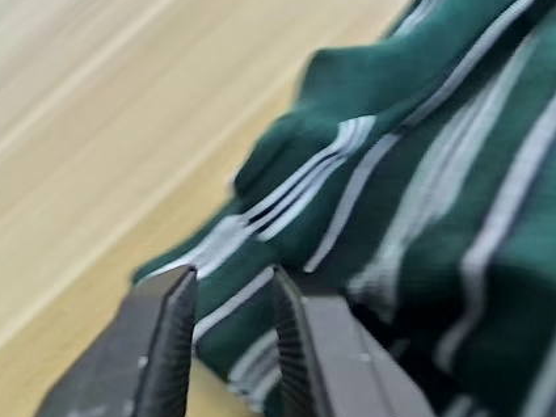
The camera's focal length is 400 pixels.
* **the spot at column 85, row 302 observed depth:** 13.2 centimeters.
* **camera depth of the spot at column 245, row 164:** 11.8 centimeters.
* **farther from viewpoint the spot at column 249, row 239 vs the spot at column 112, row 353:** The spot at column 249, row 239.
